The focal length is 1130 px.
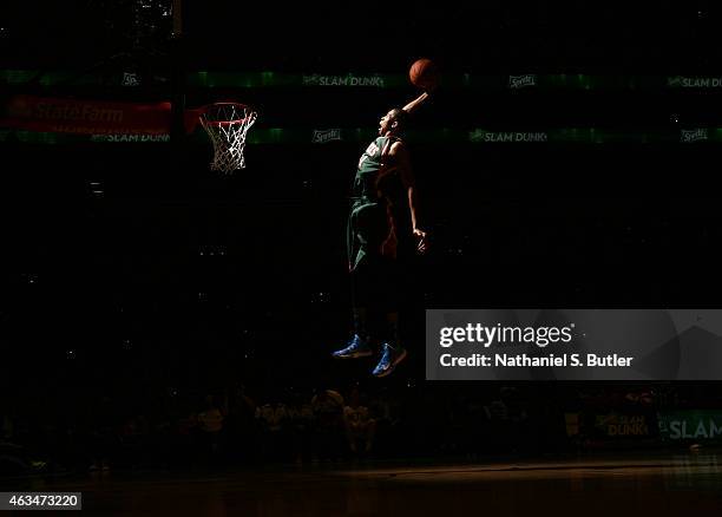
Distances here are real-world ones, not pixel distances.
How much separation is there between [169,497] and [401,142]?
480 cm

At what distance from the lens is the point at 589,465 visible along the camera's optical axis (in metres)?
14.8

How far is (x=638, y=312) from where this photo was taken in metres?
20.5

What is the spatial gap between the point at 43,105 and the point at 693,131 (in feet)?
50.4

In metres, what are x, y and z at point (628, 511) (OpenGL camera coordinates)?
(2.10, -1.99, -8.87)

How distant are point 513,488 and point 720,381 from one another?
10708 millimetres

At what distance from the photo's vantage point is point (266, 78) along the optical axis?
24.2m

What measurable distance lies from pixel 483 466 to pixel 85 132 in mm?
7146

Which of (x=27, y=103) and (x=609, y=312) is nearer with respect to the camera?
(x=27, y=103)

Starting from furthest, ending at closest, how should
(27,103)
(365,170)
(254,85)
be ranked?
(254,85) > (27,103) > (365,170)

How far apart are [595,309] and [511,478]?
8132mm

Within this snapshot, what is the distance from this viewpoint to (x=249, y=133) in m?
24.8

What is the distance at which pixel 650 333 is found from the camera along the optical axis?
67.2ft

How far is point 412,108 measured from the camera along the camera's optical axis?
8414mm

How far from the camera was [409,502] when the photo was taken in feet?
32.3

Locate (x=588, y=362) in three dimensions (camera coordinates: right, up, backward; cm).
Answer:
(406, -187, -2014)

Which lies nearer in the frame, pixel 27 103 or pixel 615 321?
pixel 27 103

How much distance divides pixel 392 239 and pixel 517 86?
694 inches

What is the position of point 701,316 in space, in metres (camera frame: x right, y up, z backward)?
(6.27, -1.08, -20.75)

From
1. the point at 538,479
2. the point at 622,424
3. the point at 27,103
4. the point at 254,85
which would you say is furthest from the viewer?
the point at 254,85

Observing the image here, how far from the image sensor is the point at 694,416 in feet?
65.7

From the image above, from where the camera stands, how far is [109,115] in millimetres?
15953

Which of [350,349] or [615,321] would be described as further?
[615,321]
